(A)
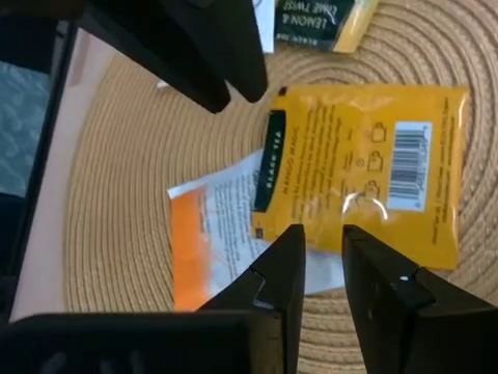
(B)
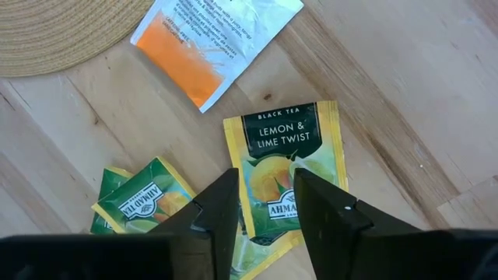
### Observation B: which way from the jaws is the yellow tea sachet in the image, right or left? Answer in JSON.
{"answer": "left"}

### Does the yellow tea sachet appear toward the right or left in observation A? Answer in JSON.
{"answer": "right"}

